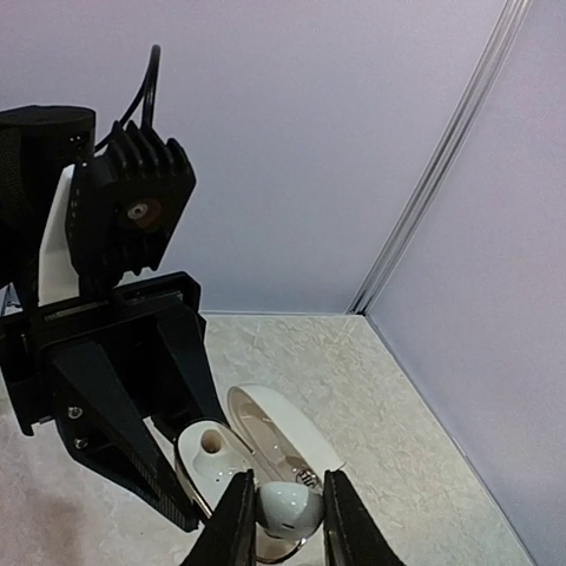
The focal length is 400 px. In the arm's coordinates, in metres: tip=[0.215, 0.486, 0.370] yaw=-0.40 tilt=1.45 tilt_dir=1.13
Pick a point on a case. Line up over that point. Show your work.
Case: at (206, 462)
Where the gripper would land: (288, 488)
Error right in the picture: about -0.019 m
Error up in the picture: about 0.012 m
Picture right, in the arm's axes = (cos(yaw), sin(yaw)) = (cos(-0.40), sin(-0.40)) = (0.921, -0.389)
Picture up, in the arm's axes = (-sin(yaw), cos(yaw)) = (0.389, 0.921)
Move = error right * picture right + error up * picture up = -0.019 * (0.921, -0.389) + 0.012 * (0.389, 0.921) = (-0.013, 0.018) m
Goal = tip + move = (0.215, 0.486) + (-0.013, 0.018) = (0.202, 0.504) m
Distance to move = sqrt((-0.013)^2 + 0.018^2) = 0.022 m
Lined up before the move (within 0.02 m)? 0.022 >= 0.02, so no
